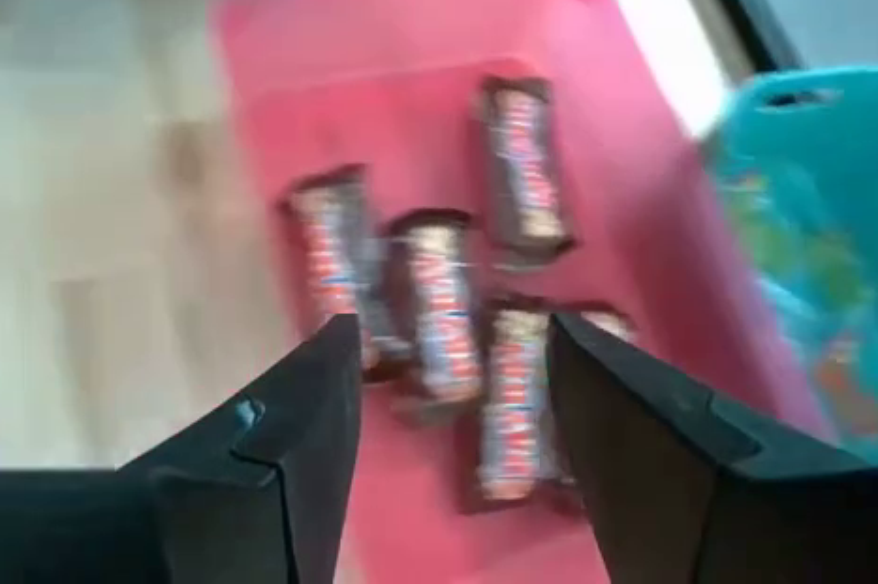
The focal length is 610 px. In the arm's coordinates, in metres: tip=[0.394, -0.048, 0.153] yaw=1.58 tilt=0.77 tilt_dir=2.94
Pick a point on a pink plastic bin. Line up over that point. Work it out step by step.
Pink plastic bin: pixel (363, 51)
Spot straight below the gripper: (357, 432)
Gap right in the picture ≈ -0.007 m
Gap up in the picture ≈ 0.174 m
Picture right, in the arm's axes = (cos(yaw), sin(yaw)) = (cos(1.58), sin(1.58)) = (-0.009, 1.000)
Picture up, in the arm's axes = (-sin(yaw), cos(yaw)) = (-1.000, -0.009)
Move = gap right × picture right + gap up × picture up = -0.007 × (-0.009, 1.000) + 0.174 × (-1.000, -0.009) = (-0.174, -0.009) m
Goal = tip + move = (0.394, -0.048) + (-0.174, -0.009) = (0.220, -0.057) m
Length of the move = √((-0.174)² + (-0.009)²) = 0.174 m
Already lined up (within 0.02 m)? 0.174 ≥ 0.02, so no
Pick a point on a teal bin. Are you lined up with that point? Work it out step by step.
Teal bin: pixel (869, 207)
Spot straight below the gripper: (357, 432)
Gap right in the picture ≈ 0.274 m
Gap up in the picture ≈ 0.122 m
Picture right, in the arm's axes = (cos(yaw), sin(yaw)) = (cos(1.58), sin(1.58)) = (-0.009, 1.000)
Picture up, in the arm's axes = (-sin(yaw), cos(yaw)) = (-1.000, -0.009)
Move = gap right × picture right + gap up × picture up = 0.274 × (-0.009, 1.000) + 0.122 × (-1.000, -0.009) = (-0.124, 0.273) m
Goal = tip + move = (0.394, -0.048) + (-0.124, 0.273) = (0.270, 0.225) m
Length of the move = √((-0.124)² + 0.273²) = 0.300 m
Lined up (within 0.02 m)? 0.300 ≥ 0.02, so no
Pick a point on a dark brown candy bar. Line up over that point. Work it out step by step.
Dark brown candy bar: pixel (531, 226)
Spot straight below the gripper: (357, 432)
Gap right in the picture ≈ 0.074 m
Gap up in the picture ≈ 0.092 m
Picture right, in the arm's axes = (cos(yaw), sin(yaw)) = (cos(1.58), sin(1.58)) = (-0.009, 1.000)
Picture up, in the arm's axes = (-sin(yaw), cos(yaw)) = (-1.000, -0.009)
Move = gap right × picture right + gap up × picture up = 0.074 × (-0.009, 1.000) + 0.092 × (-1.000, -0.009) = (-0.093, 0.073) m
Goal = tip + move = (0.394, -0.048) + (-0.093, 0.073) = (0.301, 0.025) m
Length of the move = √((-0.093)² + 0.073²) = 0.118 m
Already lined up (within 0.02 m)? 0.118 ≥ 0.02, so no
